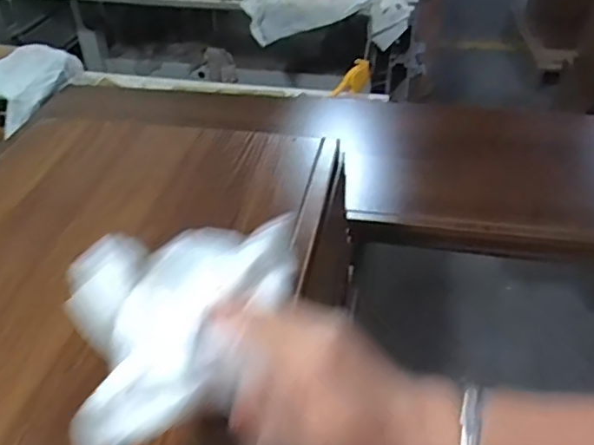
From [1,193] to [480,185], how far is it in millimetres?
736

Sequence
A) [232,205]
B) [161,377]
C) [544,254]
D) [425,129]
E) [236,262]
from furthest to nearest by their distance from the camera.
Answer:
1. [425,129]
2. [544,254]
3. [232,205]
4. [236,262]
5. [161,377]

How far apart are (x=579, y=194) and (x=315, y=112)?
1.567ft

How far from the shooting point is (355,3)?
5.400ft

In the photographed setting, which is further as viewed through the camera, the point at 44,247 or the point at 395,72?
the point at 395,72

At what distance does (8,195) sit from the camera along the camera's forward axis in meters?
0.548

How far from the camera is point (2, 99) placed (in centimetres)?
105.3

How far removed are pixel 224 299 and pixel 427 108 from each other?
744mm

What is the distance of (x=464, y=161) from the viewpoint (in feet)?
3.287

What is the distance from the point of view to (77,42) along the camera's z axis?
7.381 feet

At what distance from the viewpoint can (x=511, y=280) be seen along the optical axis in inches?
75.21

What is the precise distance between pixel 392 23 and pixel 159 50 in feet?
3.440

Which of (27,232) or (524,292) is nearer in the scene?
(27,232)

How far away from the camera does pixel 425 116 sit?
103.1cm

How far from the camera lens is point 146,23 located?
7.690 ft

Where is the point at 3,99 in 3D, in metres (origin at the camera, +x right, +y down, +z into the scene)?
(-0.529, -0.222, 1.052)

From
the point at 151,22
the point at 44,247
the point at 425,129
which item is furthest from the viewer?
the point at 151,22

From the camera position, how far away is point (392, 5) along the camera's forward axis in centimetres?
158.3

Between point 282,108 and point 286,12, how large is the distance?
0.668 m

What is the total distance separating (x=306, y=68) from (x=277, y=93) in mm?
995

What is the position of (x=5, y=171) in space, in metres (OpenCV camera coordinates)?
(-0.292, -0.051, 0.585)

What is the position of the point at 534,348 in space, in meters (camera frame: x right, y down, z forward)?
(0.823, 0.437, 2.022)

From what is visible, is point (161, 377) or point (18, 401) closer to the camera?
point (161, 377)
